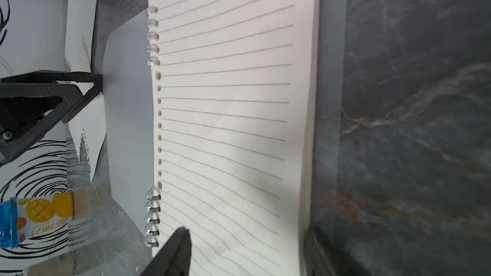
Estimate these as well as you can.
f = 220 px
Per the wrist feed, pointing the jaws at the lined page at (235, 69) needs a move up.
The lined page at (235, 69) appears at a camera distance of 12 cm.
